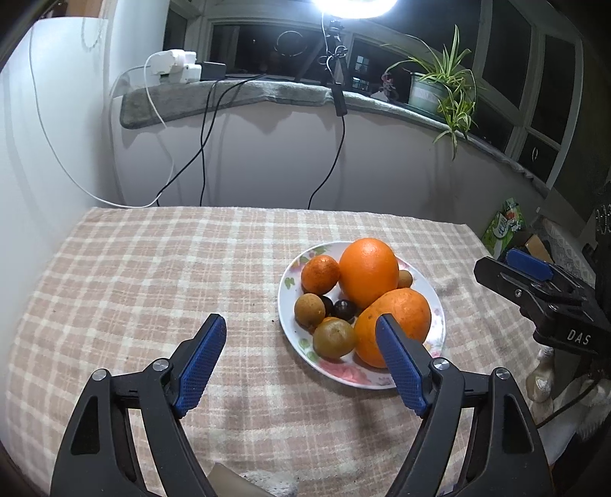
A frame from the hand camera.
<question>What's the depth of the floral plate at 343,376 in this frame? Give it in mm.</question>
<answer>160 millimeters</answer>
<question>Could you tell me how far apart the spot at 225,315 and the floral plate at 343,376 really are? Give it in mm.</question>
<answer>128 millimeters</answer>
<question>What distance separates the spot at 315,227 from the spot at 252,334? Give it in mm.</question>
<answer>195 millimeters</answer>
<question>Which one is closer to the lens, the spot at 225,315 or the spot at 309,375, in this image?</question>
<answer>The spot at 309,375</answer>
<question>Which object, the spot at 376,244 or the spot at 126,202, has more distance to the camera?</question>
<answer>The spot at 126,202</answer>
<question>Kindly provide the distance between the spot at 126,202 and the spot at 309,375. Give it in mm.</question>
<answer>562 millimeters</answer>
<question>How far is the spot at 252,334 from where the picture was taken? Give it in mm.</question>
<answer>211 millimeters</answer>
